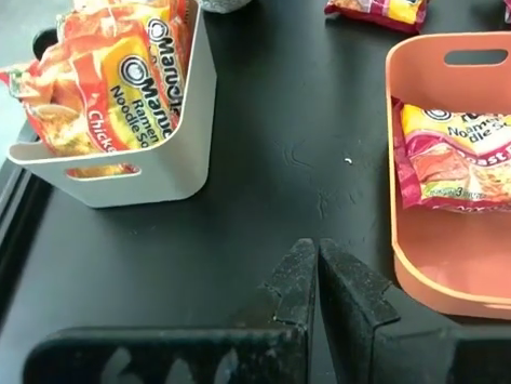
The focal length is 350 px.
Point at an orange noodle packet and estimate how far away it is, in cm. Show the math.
Location: (90, 93)
Endpoints: (29, 120), (158, 76)
Apparent size = √((158 - 29)² + (120 - 76)²) = 136 px
Real size ≈ 10.1 cm
Distance = focal length · real size / apparent size = 350 · 10.1 / 136 = 26.0 cm
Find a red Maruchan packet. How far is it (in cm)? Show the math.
Location: (387, 14)
Endpoints: (326, 14), (425, 14)
Apparent size = 425 - 326 = 99 px
Real size ≈ 11.5 cm
Distance = focal length · real size / apparent size = 350 · 11.5 / 99 = 40.7 cm
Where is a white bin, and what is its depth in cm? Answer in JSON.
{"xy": [171, 162], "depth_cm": 26.7}
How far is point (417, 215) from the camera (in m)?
0.28
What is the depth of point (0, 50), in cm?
209.5
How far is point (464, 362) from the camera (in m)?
0.04
